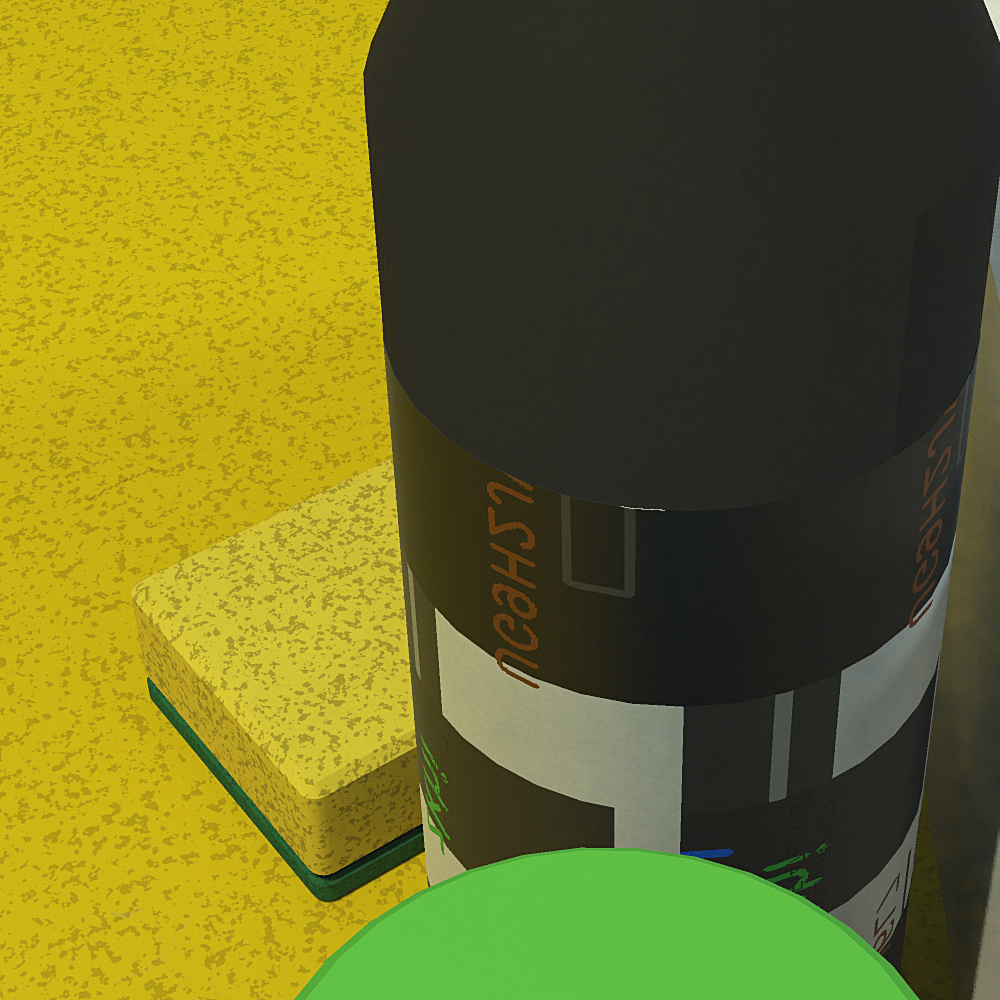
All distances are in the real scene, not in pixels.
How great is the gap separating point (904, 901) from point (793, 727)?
0.231ft

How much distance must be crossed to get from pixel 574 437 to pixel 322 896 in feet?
0.569

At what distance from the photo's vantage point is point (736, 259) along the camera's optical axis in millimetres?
276

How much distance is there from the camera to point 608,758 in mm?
333

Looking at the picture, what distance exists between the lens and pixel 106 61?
2.104ft

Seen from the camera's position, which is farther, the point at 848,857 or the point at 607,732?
the point at 848,857

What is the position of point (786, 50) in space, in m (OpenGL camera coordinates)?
(0.030, 0.047, -0.269)

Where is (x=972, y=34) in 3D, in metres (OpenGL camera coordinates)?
(0.053, 0.052, -0.288)

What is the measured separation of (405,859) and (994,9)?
17.8 centimetres

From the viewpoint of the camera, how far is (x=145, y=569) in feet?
1.673

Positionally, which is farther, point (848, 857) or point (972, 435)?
point (972, 435)

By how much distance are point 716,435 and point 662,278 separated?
2.4 centimetres

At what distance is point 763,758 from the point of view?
333mm

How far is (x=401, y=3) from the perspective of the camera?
294 mm

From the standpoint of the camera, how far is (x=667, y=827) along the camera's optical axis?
0.341m

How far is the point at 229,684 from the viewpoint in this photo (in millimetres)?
446

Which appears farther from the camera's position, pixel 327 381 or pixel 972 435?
pixel 327 381

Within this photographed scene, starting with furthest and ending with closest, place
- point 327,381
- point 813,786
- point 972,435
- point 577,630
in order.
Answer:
point 327,381
point 972,435
point 813,786
point 577,630

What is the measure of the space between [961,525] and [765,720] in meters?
0.098

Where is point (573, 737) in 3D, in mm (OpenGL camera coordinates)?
(10, -31, -333)

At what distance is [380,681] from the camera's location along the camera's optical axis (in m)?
0.445

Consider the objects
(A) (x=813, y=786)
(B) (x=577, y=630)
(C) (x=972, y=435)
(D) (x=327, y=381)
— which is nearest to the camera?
(B) (x=577, y=630)

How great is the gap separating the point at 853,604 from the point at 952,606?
0.109 metres
